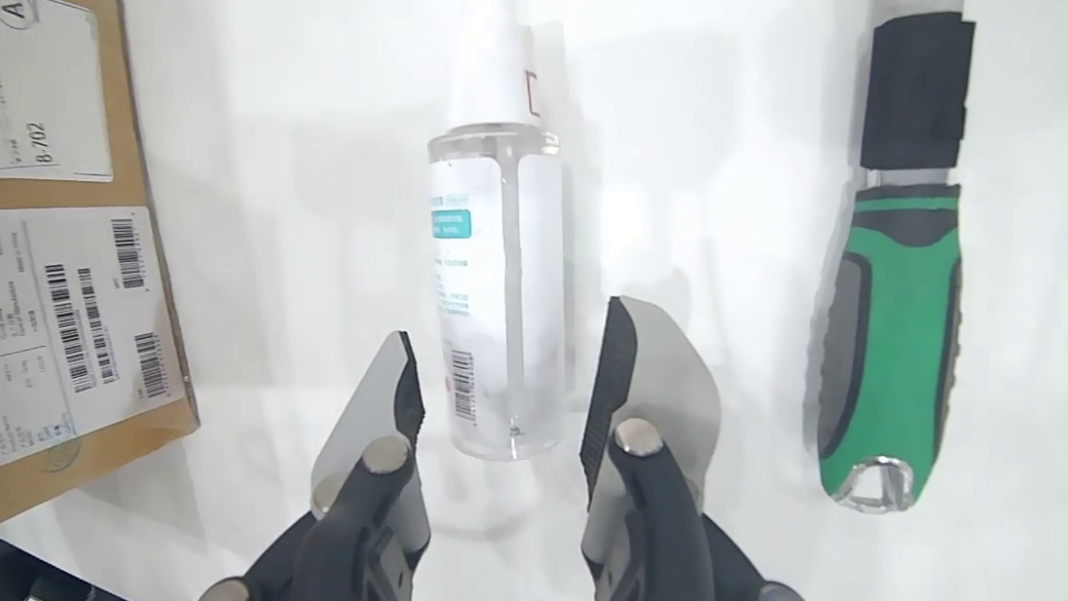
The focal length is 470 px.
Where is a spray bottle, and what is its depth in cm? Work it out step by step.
Pixel: (498, 258)
Endpoints: (430, 212), (563, 207)
Apparent span = sqrt((563 - 430)^2 + (212 - 207)^2) = 133 px
Actual span ≈ 3.9 cm
Depth = focal length * actual span / apparent span = 470 * 3.9 / 133 = 13.8 cm
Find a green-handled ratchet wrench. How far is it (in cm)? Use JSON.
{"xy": [893, 347], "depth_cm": 11.2}
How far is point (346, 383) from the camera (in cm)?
21.4
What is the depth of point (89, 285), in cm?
19.9
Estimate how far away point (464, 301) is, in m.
0.14
